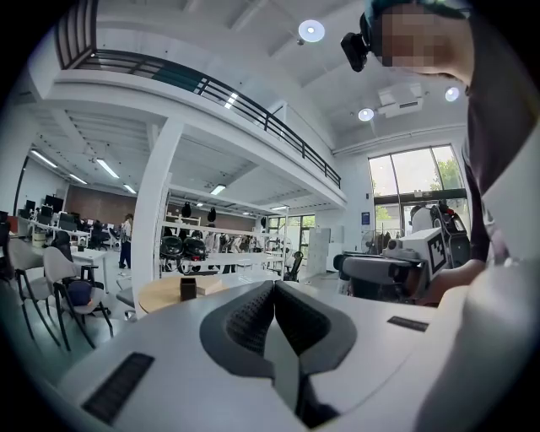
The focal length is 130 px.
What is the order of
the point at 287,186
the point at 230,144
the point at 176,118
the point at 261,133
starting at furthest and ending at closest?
1. the point at 287,186
2. the point at 261,133
3. the point at 230,144
4. the point at 176,118

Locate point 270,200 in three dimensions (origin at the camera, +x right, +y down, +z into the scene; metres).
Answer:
(-0.008, -0.612, 4.733)

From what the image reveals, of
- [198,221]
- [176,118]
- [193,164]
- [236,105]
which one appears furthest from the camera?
[198,221]

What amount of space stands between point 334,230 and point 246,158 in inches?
155.41

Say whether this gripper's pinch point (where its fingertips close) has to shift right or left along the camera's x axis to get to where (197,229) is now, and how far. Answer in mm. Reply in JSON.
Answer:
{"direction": "left", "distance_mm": 886}

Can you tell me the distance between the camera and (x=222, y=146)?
1.682 meters

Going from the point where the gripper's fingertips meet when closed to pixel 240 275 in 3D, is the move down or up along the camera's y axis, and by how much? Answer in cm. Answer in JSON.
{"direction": "down", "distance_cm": 103.7}

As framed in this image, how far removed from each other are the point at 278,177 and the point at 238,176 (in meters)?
0.981

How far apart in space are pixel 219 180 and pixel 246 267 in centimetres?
280.9

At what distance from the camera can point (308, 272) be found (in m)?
4.265

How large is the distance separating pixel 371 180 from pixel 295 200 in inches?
115.70

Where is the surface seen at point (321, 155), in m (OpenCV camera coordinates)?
(1.792, -2.140, 4.034)

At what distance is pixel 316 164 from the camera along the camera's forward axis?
11.481 feet

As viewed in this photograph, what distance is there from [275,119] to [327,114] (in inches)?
105.38

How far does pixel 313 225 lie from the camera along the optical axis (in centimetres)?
523.2

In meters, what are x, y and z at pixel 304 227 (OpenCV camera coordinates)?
(1.486, 0.477, 5.525)

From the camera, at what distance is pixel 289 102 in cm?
290.1

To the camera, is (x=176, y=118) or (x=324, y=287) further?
(x=324, y=287)

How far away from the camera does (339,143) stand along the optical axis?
175.18 inches

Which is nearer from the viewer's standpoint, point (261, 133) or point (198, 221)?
point (261, 133)

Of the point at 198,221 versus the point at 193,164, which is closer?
the point at 193,164

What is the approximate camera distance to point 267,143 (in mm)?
1954

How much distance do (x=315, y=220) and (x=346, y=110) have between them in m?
4.259

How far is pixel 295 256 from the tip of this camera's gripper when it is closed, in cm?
271.7

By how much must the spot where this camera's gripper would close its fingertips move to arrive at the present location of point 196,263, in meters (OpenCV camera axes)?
(-0.884, 0.501, 1.216)

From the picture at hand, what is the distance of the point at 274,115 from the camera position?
128.59 inches

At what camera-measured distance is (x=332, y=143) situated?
4194 millimetres
